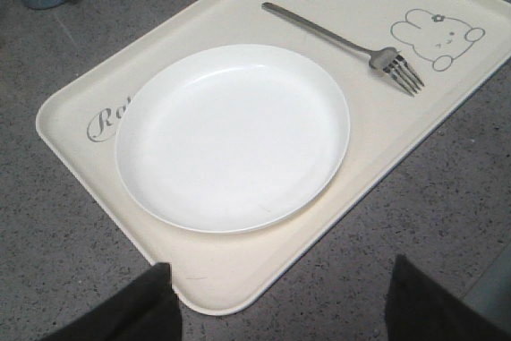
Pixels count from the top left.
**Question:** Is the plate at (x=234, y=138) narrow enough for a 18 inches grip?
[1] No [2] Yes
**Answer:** [2]

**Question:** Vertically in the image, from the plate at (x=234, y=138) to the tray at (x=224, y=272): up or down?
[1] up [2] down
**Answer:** [2]

